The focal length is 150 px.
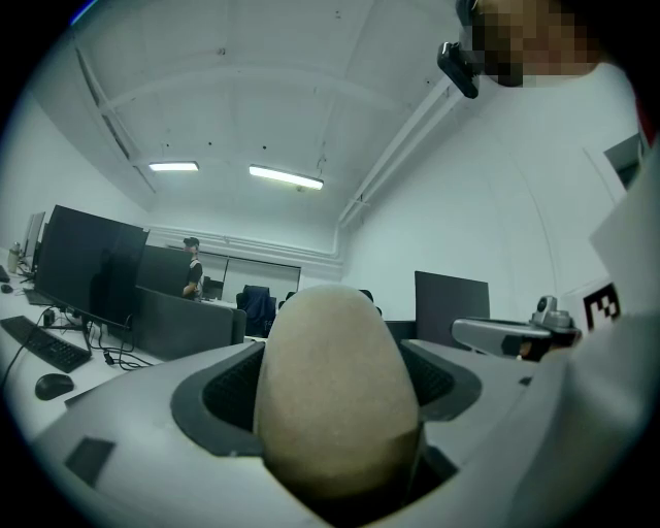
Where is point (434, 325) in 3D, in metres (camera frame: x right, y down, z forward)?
(0.432, 0.258, 0.557)

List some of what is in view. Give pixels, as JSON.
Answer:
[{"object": "glasses case", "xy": [335, 397]}]

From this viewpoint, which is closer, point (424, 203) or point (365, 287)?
point (424, 203)

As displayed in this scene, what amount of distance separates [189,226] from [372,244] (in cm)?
393.8

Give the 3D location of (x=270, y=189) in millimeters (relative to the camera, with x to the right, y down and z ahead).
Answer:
(-1338, -1651, 3122)

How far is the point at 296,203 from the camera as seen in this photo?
3.452m

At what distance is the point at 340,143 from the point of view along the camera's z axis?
2020 mm

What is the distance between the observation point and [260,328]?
1526 millimetres

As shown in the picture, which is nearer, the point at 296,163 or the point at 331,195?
the point at 296,163

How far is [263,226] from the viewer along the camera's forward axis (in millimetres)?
3228

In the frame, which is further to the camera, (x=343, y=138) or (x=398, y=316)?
(x=343, y=138)

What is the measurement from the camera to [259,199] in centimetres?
326.9

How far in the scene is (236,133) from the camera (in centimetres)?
180.0

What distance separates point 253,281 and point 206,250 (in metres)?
1.273

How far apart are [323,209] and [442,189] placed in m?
2.718

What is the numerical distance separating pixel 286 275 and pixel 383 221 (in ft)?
7.744

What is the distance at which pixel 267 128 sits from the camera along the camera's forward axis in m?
1.781

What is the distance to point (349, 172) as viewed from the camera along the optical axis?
2572mm
